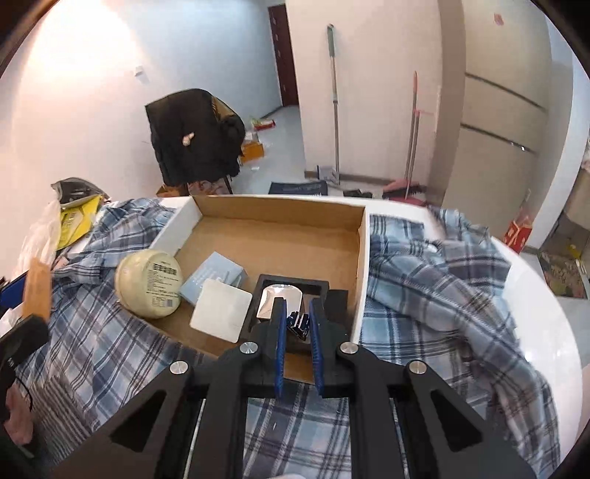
Question: How far is point (395, 114) beyond point (475, 188) as seen from the camera? Answer in a sentence.
Answer: With point (475, 188) set to zero depth, point (395, 114) sits at 28.2 centimetres.

Question: How much distance separates the camera from point (406, 410)? Tell me briefly.
Answer: Point (406, 410) appears at a camera distance of 5.3 centimetres.

Question: Am I right that point (240, 189) is closer to the camera than point (355, 286), or not? Yes or no?
Answer: No.

Question: depth of point (472, 185)
Tell me briefly.
Answer: Judging by eye, point (472, 185) is 86.5 centimetres from the camera.

Question: how far away is point (313, 68) from the camera in this shot
Tell me briefly.
Answer: Point (313, 68) lies at roughly 110.8 centimetres from the camera.

Question: Measure point (355, 286) to point (406, 410), straight line. Answer in a sentence.
Answer: A straight line from point (355, 286) to point (406, 410) would be 16.8 centimetres long.

